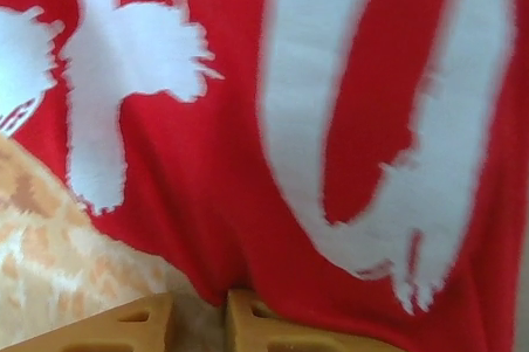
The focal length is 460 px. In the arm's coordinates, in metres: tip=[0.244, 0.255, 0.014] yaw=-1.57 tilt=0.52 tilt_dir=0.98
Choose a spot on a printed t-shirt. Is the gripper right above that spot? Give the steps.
Printed t-shirt: pixel (214, 161)
Spot straight below the gripper: (203, 313)
Offset right in the image ≈ 0.006 m
Offset up in the image ≈ 0.034 m
Image right, in the arm's axes = (cos(yaw), sin(yaw)) = (cos(-1.57), sin(-1.57)) = (0.001, -1.000)
Image up, in the arm's axes = (-sin(yaw), cos(yaw)) = (1.000, 0.001)
Move = offset right × image right + offset up × image up = 0.006 × (0.001, -1.000) + 0.034 × (1.000, 0.001) = (0.034, -0.006) m
Goal = tip + move = (0.244, 0.255) + (0.034, -0.006) = (0.278, 0.249) m
Distance to move = √(0.034² + (-0.006)²) = 0.035 m
Lined up (within 0.02 m)? 0.035 ≥ 0.02, so no
